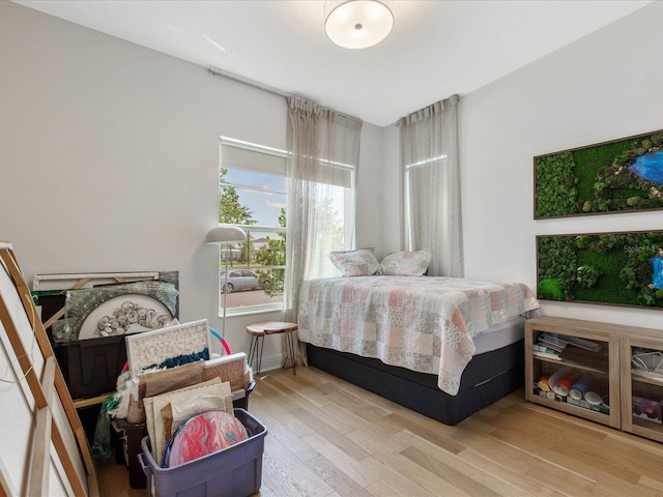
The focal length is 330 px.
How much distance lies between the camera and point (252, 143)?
311 cm

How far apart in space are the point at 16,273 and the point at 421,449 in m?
2.18

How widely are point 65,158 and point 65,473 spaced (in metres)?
1.98

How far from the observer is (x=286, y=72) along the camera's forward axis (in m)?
2.92

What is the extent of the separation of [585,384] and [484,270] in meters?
1.24

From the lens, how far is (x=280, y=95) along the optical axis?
3277 mm

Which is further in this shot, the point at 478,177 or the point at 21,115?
the point at 478,177

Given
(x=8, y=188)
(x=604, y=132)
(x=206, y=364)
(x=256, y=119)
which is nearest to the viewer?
(x=206, y=364)

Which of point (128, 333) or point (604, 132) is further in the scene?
point (604, 132)

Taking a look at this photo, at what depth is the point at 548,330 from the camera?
2.31 meters

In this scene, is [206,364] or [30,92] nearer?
[206,364]

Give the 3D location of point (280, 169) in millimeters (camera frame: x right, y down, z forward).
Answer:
(-525, -811, 3338)

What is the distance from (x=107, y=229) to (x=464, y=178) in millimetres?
3213

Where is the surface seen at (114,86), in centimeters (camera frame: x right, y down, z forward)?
(-161, -120, 242)

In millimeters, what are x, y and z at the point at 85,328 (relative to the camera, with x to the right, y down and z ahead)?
(-1459, 476, 1936)

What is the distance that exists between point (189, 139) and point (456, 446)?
9.60ft

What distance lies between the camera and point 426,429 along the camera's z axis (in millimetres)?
2029

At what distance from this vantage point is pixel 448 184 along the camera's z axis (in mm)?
3455

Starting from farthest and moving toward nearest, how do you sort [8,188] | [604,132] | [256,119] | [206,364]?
[256,119] > [604,132] > [8,188] > [206,364]

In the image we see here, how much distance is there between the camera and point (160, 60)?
8.57 feet

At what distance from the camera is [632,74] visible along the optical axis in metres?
2.30

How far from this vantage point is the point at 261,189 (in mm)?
3234

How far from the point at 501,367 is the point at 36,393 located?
2644 millimetres
